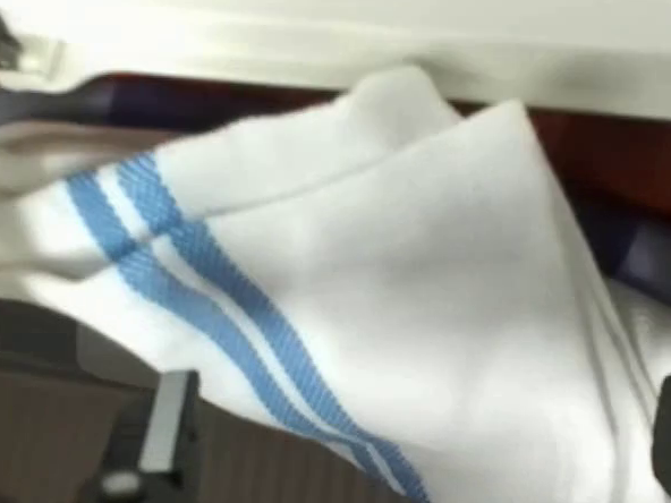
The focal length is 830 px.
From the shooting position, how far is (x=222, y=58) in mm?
168

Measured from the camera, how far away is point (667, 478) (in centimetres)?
16.1

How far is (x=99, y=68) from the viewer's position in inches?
6.91

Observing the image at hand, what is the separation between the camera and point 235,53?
0.166m

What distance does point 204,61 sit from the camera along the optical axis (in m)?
0.170

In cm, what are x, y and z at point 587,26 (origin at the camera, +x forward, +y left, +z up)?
(15.2, -4.3, 3.9)

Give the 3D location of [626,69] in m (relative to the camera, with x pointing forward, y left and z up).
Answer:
(0.154, -0.051, 0.032)

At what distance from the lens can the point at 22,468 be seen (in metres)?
0.417

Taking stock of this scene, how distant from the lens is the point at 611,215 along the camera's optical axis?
0.587 ft

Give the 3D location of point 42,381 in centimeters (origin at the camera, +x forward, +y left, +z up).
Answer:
(42.7, 15.5, -6.9)

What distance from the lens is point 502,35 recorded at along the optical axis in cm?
15.4

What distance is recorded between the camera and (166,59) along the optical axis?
17.1 cm
